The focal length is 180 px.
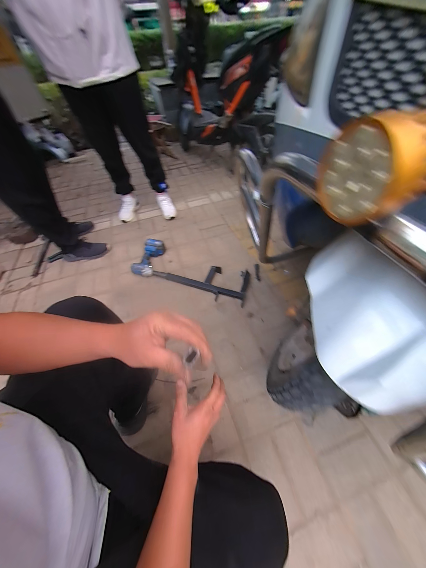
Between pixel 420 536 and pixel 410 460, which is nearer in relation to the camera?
pixel 410 460

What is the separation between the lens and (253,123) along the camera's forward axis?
4.663 feet

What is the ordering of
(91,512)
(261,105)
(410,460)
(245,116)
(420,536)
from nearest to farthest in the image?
(91,512)
(410,460)
(420,536)
(245,116)
(261,105)

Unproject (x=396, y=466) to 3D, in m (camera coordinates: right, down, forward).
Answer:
(0.532, 0.530, 0.522)

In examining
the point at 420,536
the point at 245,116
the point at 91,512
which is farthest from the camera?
the point at 245,116

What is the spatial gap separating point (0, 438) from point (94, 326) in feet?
0.407

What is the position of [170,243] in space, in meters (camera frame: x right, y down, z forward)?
(-0.274, -0.259, 1.152)

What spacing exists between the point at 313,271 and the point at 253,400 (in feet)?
1.714

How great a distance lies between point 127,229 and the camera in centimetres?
128.3

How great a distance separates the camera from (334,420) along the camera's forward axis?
0.582 m

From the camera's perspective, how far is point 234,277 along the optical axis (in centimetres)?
96.3

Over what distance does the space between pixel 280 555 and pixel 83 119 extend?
166.8 centimetres

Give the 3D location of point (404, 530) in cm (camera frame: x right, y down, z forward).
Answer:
(49.8, 63.9, 46.6)

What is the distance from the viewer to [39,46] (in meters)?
0.708

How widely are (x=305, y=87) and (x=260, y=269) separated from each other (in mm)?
724

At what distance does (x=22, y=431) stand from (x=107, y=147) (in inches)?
54.75

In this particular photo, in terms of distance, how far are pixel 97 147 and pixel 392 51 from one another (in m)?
1.418

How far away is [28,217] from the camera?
2.906 feet

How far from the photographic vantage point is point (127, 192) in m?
1.307

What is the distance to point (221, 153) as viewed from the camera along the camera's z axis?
1.774 metres

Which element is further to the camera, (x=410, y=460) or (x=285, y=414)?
(x=285, y=414)

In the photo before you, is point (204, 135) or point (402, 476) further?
point (204, 135)

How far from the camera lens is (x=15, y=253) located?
1179 mm
